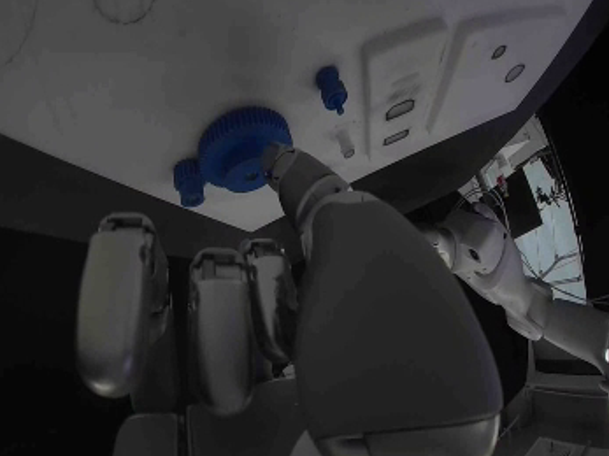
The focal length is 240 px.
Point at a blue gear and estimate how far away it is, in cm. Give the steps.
Pixel: (232, 148)
Endpoints: (216, 184), (267, 109)
Apparent size = √((267 - 216)² + (184 - 109)²) = 91 px
Physical size ≈ 5.1 cm
Depth = focal length · physical size / apparent size = 240 · 5.1 / 91 = 13.5 cm
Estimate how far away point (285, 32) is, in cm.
9.3
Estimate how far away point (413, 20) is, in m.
0.101
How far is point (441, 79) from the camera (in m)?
0.148
